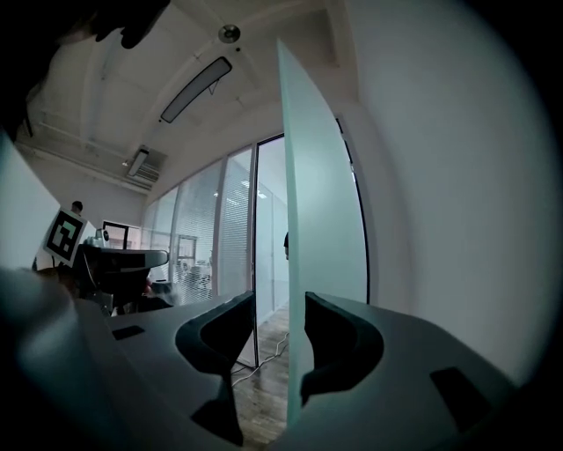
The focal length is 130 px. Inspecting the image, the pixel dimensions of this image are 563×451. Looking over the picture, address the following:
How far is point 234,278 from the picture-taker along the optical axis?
116.8cm

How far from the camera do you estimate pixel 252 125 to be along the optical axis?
1378mm

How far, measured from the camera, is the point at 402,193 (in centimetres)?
65.5

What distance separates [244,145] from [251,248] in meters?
1.152

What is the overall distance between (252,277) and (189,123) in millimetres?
3065

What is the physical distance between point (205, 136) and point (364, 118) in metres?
2.312

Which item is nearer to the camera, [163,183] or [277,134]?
[277,134]

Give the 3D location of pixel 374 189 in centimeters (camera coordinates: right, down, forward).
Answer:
(63.6, -25.1, 77.5)

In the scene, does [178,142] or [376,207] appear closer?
[376,207]

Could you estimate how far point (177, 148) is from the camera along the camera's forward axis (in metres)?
2.362

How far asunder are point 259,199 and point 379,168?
42.02 inches

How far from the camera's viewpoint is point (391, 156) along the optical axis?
0.687m

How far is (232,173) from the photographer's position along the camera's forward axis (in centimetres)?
139.9

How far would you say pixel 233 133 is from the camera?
150.3cm

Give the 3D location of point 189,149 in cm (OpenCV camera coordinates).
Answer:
(-170.3, -145.7, 200.2)

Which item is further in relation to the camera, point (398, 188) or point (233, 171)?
point (233, 171)

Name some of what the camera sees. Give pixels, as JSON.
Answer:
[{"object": "white wall", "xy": [440, 221]}, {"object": "glass door", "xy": [321, 203]}]

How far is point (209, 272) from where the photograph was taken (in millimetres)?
1302
